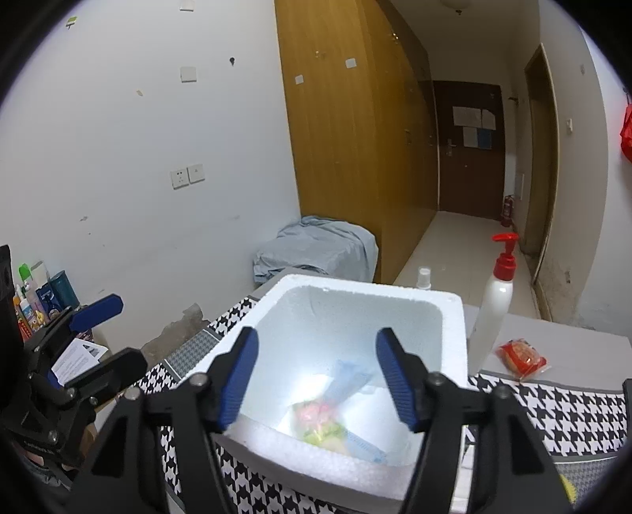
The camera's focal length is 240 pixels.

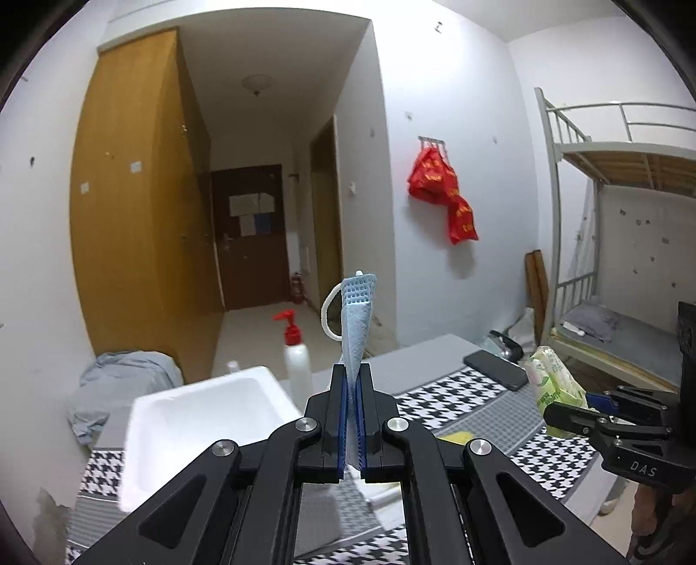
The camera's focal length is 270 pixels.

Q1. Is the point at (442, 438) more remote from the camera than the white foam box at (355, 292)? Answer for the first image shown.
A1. nope

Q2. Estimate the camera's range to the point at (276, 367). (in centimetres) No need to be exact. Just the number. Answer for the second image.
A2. 211

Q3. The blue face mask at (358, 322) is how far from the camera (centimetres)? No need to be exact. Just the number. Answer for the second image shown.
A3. 12

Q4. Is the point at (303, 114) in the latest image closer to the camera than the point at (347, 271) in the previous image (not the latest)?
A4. nope

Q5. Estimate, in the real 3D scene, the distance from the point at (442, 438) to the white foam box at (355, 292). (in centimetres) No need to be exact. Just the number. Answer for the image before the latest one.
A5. 17

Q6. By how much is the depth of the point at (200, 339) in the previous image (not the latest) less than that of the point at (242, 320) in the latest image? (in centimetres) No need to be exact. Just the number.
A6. 285

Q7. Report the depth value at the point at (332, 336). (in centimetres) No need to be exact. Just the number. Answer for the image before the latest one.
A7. 25

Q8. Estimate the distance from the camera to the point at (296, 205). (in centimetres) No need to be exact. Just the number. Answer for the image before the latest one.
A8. 162

